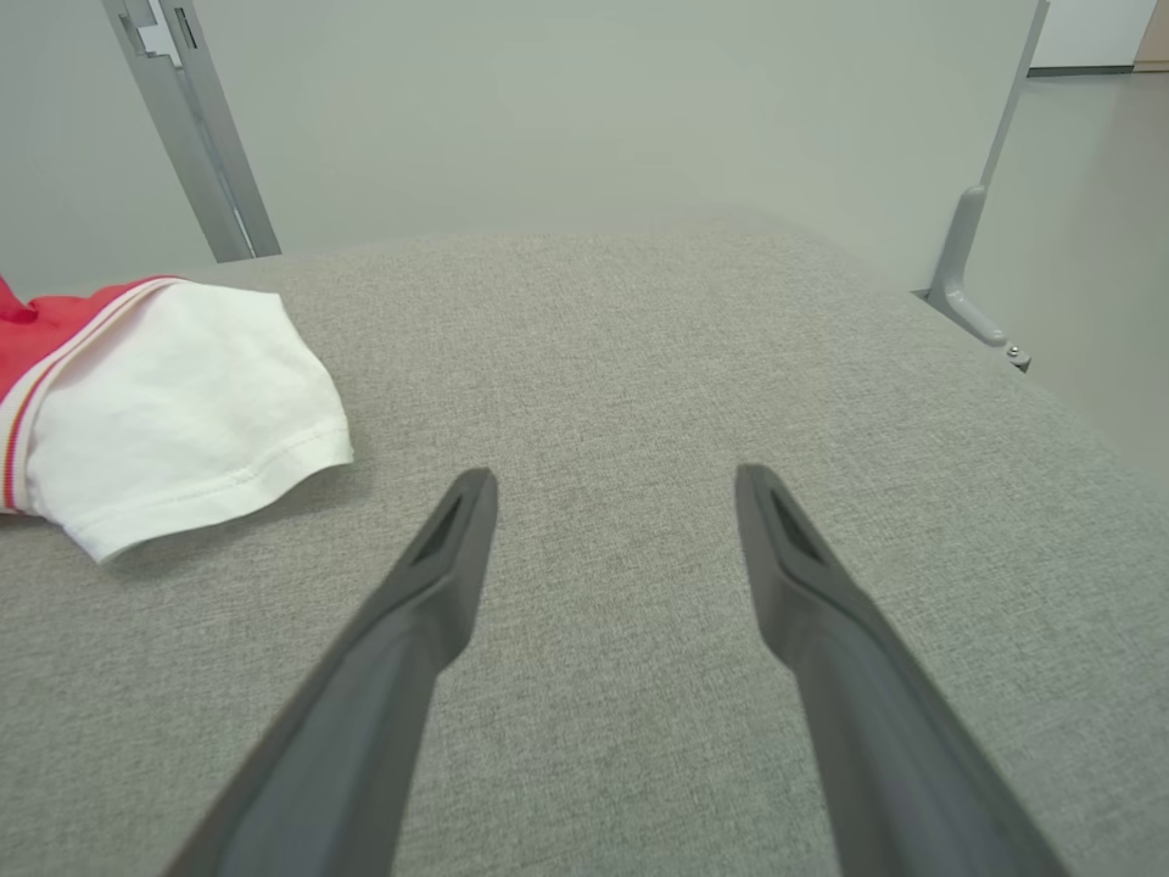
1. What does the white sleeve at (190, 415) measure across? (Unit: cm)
Approx. 10.5 cm.
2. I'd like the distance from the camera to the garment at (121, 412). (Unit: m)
Approx. 0.208 m.
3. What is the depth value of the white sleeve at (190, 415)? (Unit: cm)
Approx. 21.3 cm.
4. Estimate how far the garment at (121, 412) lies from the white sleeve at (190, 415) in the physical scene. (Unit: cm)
Approx. 2.3 cm.
